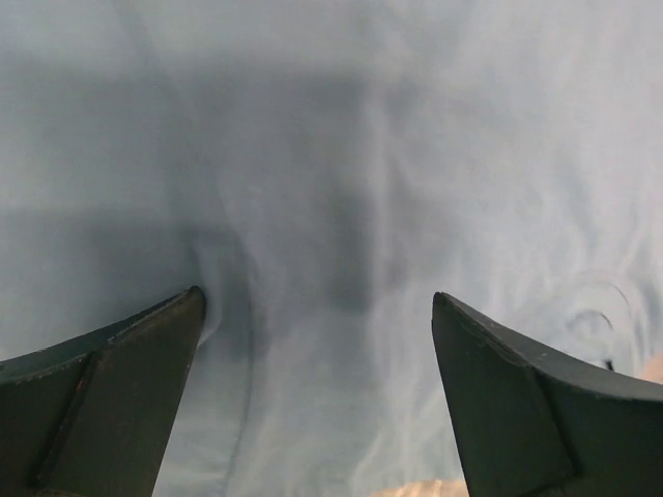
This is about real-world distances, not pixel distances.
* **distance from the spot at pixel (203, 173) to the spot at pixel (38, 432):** 3.5 in
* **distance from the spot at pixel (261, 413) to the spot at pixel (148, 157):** 4.8 in
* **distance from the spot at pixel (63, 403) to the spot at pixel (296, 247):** 3.9 in
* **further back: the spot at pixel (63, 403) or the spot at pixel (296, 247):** the spot at pixel (296, 247)
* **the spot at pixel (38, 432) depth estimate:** 2.7 in
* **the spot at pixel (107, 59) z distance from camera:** 4.5 in
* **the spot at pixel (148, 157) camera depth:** 5.0 in
